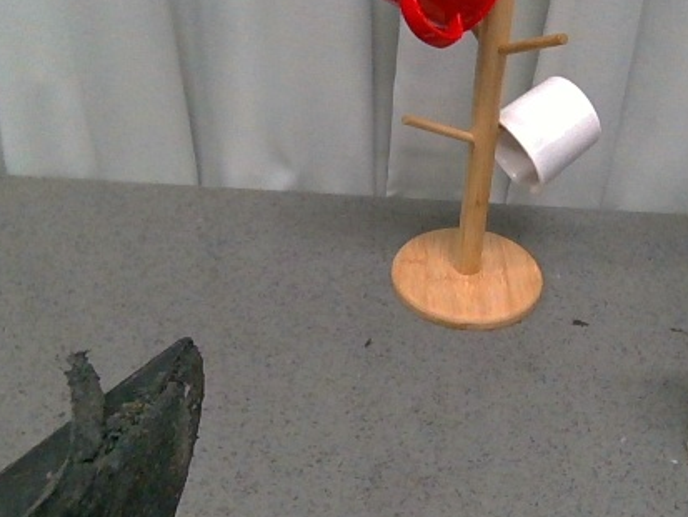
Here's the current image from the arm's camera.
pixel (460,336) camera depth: 522mm
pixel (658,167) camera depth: 654mm
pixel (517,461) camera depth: 424mm
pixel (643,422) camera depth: 447mm
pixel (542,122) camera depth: 483mm
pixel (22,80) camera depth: 672mm
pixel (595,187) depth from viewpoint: 673mm
